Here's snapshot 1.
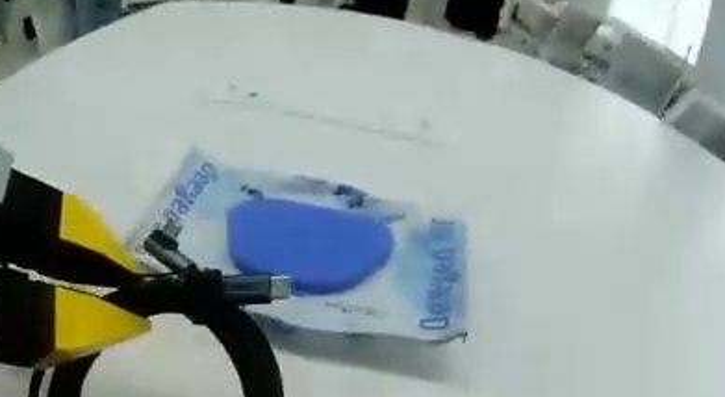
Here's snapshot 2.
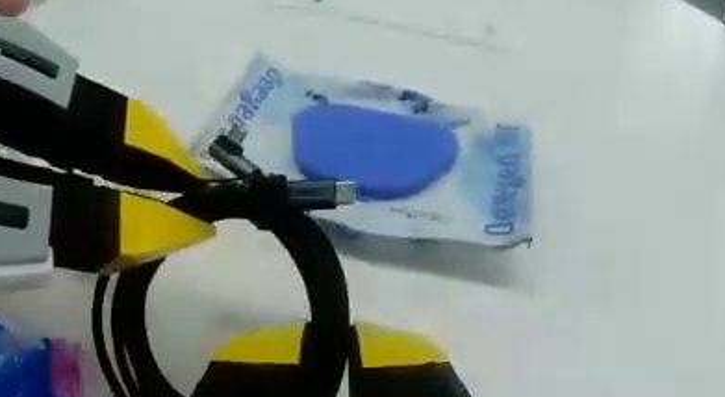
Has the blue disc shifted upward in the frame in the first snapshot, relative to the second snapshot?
No.
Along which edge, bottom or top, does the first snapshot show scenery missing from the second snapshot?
Top.
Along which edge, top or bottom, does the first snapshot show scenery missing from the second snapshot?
Top.
